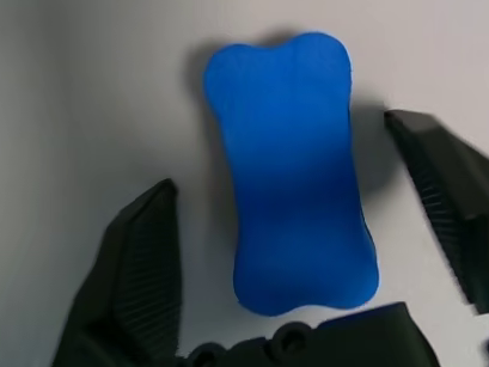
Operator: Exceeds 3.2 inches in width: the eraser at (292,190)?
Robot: nope
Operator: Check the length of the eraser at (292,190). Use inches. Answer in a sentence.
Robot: The actual length of the eraser at (292,190) is close to 2.8 inches.
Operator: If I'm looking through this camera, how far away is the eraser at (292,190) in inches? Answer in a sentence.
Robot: Looking through the camera, the eraser at (292,190) is about 4.9 inches away.
